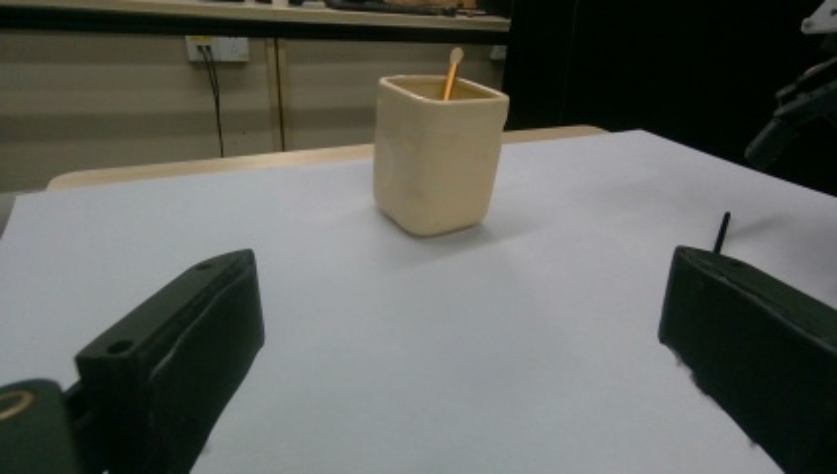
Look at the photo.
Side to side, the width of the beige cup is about 9.6 cm.
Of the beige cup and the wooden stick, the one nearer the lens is the beige cup.
